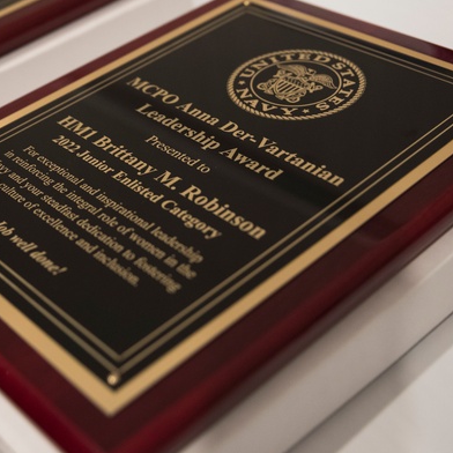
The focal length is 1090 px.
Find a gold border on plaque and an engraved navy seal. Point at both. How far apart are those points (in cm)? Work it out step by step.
Gold border on plaque: at (253, 295), depth ~ 32.0 cm
Engraved navy seal: at (296, 84), depth ~ 39.8 cm
Difference across the image ~ 6.7 cm
Depth difference = 39.8 - 32.0 = 7.8 cm
Straight-line distance = sqrt(difference across the image**2 + depth difference**2) = sqrt(6.7**2 + 7.8**2) = 10.3 cm
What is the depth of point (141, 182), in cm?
36.5
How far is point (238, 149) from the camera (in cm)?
37.2
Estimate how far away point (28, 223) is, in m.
0.356
